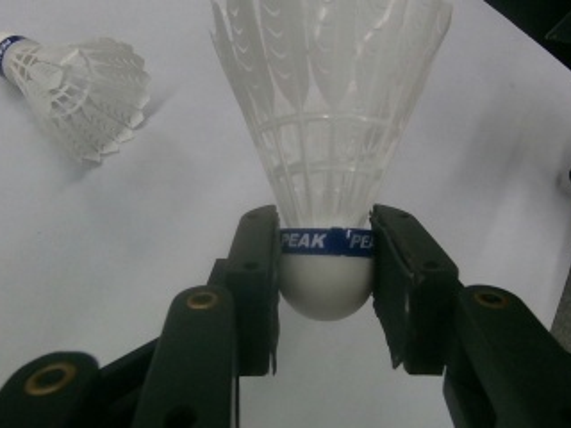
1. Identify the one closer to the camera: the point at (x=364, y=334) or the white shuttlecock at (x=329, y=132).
The white shuttlecock at (x=329, y=132) is nearer.
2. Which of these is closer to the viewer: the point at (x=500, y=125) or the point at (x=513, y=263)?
the point at (x=513, y=263)
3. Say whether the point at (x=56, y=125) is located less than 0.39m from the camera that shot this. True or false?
true
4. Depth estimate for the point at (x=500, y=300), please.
Looks like 0.07m.
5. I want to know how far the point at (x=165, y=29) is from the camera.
Approximately 0.26m.
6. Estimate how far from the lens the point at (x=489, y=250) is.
It's about 0.27m away.
